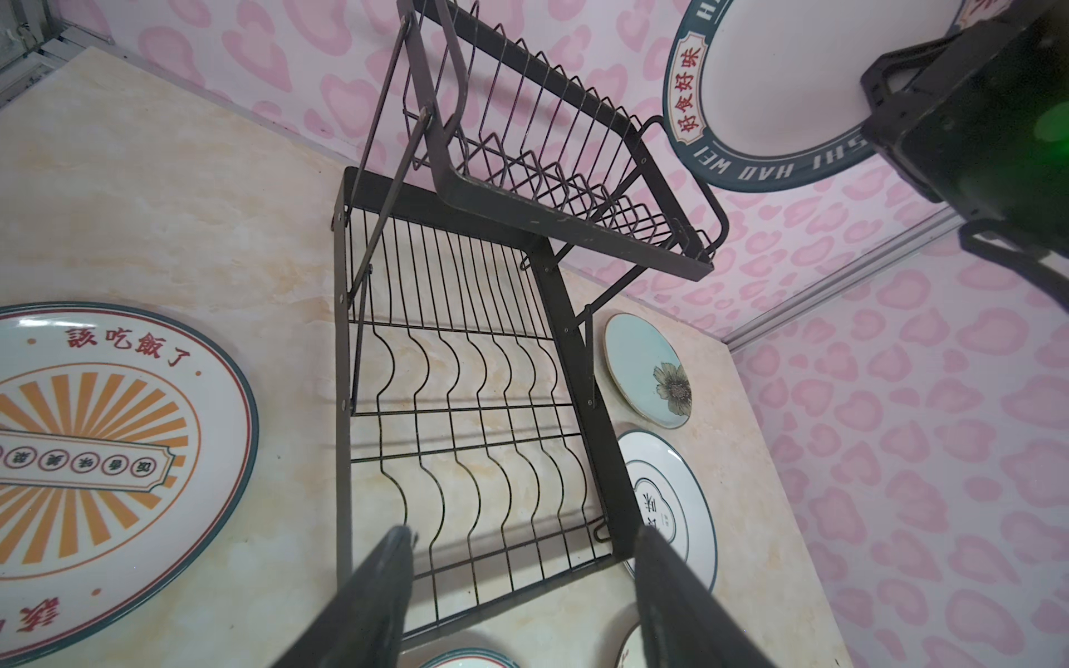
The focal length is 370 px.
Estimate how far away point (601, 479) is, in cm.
42.9
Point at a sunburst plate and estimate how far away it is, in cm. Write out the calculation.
Location: (104, 441)
Edge pixels: (128, 308), (128, 610)
Size in pixels = 610 - 308 = 302 px
Actual size: about 19.0 cm
Distance = focal length * actual size / size in pixels = 370 * 19.0 / 302 = 23.3 cm
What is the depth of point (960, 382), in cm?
60.1
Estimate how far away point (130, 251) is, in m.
0.314
